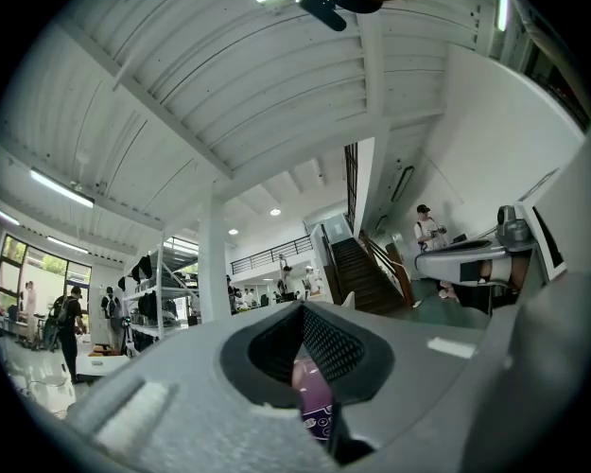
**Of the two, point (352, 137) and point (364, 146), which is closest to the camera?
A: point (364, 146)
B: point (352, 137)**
B

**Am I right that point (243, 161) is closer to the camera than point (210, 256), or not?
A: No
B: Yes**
A

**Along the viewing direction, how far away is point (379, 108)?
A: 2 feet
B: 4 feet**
B

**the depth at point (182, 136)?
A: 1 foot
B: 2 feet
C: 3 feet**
C

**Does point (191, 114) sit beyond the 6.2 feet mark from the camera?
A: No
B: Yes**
A

